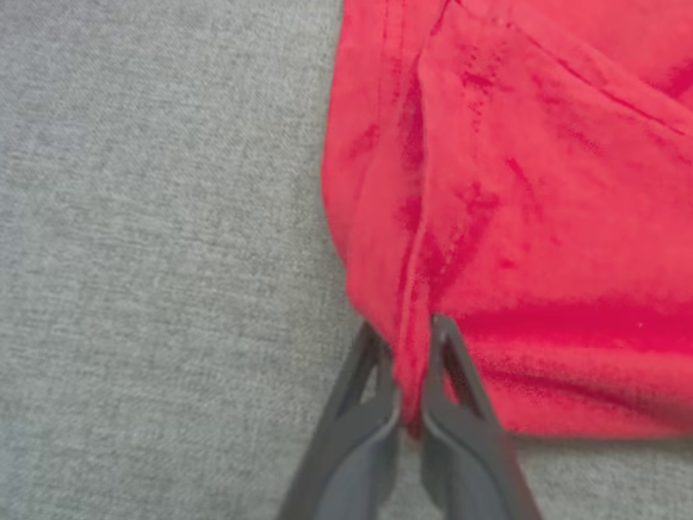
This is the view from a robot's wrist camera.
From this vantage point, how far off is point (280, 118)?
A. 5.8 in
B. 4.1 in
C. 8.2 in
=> A.
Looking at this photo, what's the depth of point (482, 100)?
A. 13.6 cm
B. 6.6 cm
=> A.
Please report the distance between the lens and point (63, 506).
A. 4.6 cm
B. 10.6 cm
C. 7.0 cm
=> B.
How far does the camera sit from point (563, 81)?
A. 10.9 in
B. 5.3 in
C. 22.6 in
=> B.
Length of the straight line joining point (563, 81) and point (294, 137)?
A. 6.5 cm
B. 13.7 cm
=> A.
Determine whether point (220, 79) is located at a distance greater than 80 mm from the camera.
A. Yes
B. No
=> A.
